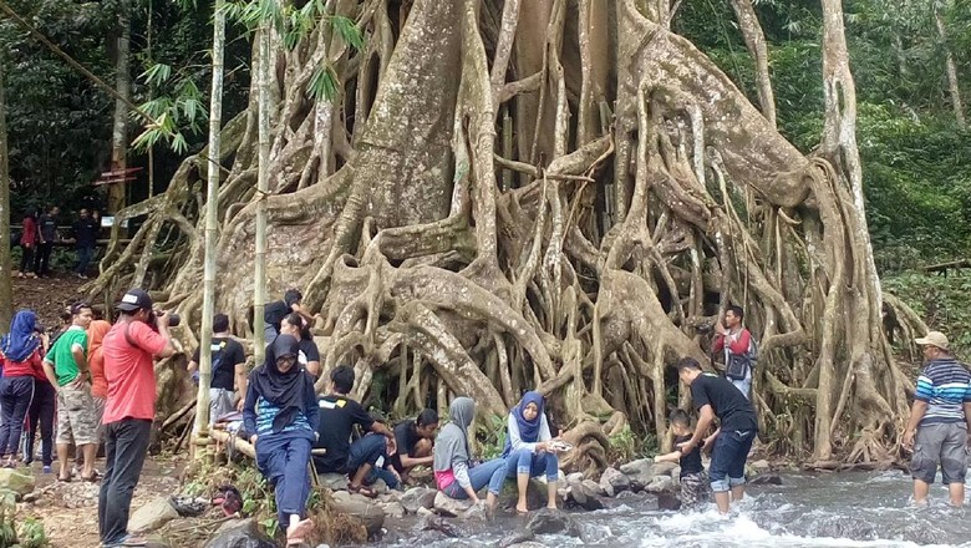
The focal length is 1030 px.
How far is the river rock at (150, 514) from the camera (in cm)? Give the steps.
Edges: (127, 529), (172, 505)
Physical size ≈ 32.9 cm
Size in the image = √((172 − 127)² + (529 − 505)²) = 51 px
Distance = focal length × physical size / size in the image = 1030 × 32.9 / 51 = 664.5 cm
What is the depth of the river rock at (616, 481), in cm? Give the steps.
Edges: (599, 482), (630, 482)
Physical size ≈ 26.0 cm
Size in the image = 630 − 599 = 31 px
Distance = focal length × physical size / size in the image = 1030 × 26.0 / 31 = 863.9 cm
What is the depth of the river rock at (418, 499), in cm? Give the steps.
Edges: (399, 501), (436, 494)
Physical size ≈ 29.8 cm
Size in the image = √((436 − 399)² + (501 − 494)²) = 38 px
Distance = focal length × physical size / size in the image = 1030 × 29.8 / 38 = 807.7 cm
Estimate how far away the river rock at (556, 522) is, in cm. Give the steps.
Edges: (526, 525), (579, 529)
Physical size ≈ 38.4 cm
Size in the image = √((579 − 526)² + (529 − 525)²) = 53 px
Distance = focal length × physical size / size in the image = 1030 × 38.4 / 53 = 746.3 cm
